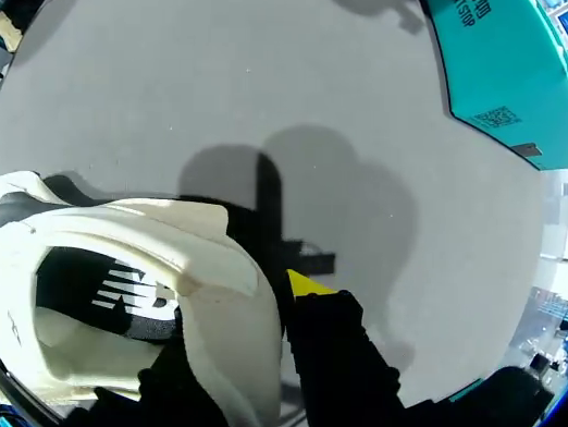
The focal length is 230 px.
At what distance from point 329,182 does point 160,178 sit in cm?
11.9

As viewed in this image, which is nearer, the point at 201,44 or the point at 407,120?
the point at 201,44

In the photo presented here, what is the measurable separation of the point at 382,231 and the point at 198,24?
22.7 centimetres

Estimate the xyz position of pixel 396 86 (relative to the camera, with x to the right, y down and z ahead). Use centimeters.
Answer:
(9.9, -10.4, 15.8)

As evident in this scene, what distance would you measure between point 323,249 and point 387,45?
190 mm

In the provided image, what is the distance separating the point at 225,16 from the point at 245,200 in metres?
0.16

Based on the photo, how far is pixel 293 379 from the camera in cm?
17.1

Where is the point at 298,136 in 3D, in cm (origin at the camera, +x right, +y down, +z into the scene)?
(1.1, -5.3, 15.3)

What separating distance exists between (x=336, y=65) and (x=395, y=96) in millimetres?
56

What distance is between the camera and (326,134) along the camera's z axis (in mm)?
155

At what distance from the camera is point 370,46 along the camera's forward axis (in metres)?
0.15

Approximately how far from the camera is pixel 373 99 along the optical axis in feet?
0.52

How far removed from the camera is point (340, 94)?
0.15 metres

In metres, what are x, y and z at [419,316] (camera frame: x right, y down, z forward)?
(0.132, 0.103, 0.180)

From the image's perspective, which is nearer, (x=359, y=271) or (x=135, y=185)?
(x=135, y=185)

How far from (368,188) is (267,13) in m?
0.17

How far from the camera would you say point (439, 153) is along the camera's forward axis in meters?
0.17

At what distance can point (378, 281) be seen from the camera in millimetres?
170

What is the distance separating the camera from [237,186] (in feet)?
0.50

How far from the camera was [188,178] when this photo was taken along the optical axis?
14.7cm
